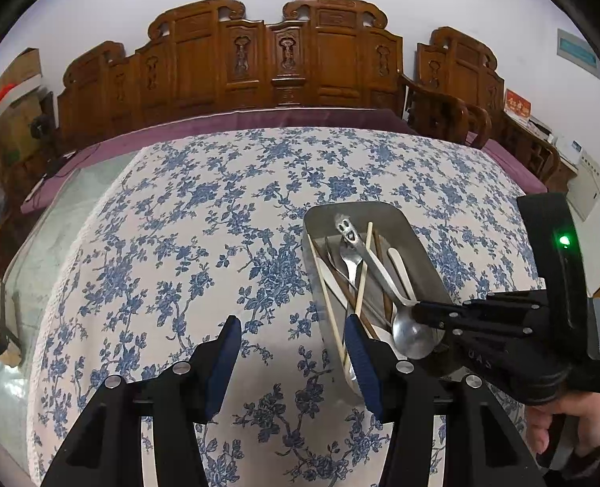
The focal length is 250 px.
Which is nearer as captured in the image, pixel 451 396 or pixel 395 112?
pixel 451 396

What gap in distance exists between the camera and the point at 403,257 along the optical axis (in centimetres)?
28.2

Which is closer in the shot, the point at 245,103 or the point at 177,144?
the point at 177,144

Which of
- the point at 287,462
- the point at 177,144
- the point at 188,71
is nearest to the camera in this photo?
the point at 287,462

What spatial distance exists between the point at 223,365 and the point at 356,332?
62mm

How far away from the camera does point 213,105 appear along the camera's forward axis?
3.396ft

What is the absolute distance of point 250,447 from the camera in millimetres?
151

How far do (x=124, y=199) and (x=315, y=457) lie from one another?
505 millimetres

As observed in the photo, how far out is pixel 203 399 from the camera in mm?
64

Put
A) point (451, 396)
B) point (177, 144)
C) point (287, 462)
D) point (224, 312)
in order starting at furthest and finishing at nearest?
1. point (177, 144)
2. point (224, 312)
3. point (287, 462)
4. point (451, 396)

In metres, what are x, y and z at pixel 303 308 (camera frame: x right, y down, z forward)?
(0.004, 0.068, 0.248)

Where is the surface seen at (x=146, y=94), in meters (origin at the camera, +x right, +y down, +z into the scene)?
(-0.808, -0.822, 0.936)

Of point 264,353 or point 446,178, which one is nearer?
point 264,353

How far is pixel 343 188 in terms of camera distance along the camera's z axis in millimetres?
395

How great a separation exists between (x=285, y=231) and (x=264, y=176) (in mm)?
143

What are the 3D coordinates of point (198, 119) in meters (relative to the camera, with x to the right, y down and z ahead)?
(-0.478, -0.602, 0.987)

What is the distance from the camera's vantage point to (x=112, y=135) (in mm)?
1012

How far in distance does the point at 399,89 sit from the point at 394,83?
3.9cm

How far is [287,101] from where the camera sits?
106.0 cm

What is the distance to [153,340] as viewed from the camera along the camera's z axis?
0.212 m

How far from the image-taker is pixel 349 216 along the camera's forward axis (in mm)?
296

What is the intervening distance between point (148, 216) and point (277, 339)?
0.293 m

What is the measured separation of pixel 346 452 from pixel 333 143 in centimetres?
55.0
